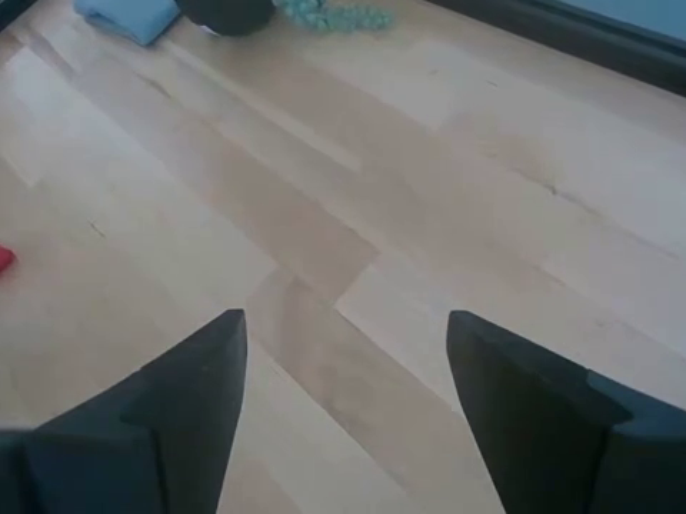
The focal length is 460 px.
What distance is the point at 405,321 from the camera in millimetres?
279

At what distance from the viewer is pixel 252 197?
0.339m

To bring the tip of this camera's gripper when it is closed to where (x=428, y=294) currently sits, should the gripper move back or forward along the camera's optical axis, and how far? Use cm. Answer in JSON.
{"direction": "forward", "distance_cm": 17.4}

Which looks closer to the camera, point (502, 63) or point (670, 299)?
point (670, 299)

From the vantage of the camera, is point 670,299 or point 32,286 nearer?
point 670,299

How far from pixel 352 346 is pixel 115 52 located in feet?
1.270

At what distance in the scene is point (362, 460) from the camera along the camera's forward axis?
252mm

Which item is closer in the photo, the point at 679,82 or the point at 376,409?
the point at 376,409

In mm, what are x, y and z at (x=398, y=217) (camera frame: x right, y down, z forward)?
(36, -26, 309)

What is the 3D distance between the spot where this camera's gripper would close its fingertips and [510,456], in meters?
0.041

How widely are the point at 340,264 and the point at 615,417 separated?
0.245m

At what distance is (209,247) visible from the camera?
328 mm

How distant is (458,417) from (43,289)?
0.313 metres

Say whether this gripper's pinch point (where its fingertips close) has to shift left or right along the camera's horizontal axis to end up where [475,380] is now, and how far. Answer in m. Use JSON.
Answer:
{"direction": "right", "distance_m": 0.022}

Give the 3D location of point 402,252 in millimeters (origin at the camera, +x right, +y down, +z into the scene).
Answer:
(37, -3, 298)

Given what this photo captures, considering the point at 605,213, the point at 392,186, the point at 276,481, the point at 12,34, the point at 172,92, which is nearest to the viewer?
the point at 276,481

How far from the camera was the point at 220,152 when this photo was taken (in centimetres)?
36.4

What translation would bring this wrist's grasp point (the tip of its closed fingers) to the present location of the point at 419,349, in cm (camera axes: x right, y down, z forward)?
(4.0, 3.5, 16.1)

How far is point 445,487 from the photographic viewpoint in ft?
0.784

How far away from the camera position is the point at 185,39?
0.432m

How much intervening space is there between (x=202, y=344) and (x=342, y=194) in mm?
251

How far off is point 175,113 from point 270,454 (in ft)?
0.956

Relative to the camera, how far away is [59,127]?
41.7 cm

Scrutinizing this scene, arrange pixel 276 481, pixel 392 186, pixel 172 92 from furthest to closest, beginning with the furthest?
pixel 172 92 → pixel 392 186 → pixel 276 481

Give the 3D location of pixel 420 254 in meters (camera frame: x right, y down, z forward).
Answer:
(0.048, -0.001, 0.295)

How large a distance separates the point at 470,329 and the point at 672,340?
0.213 metres

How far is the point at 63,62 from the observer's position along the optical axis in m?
0.458
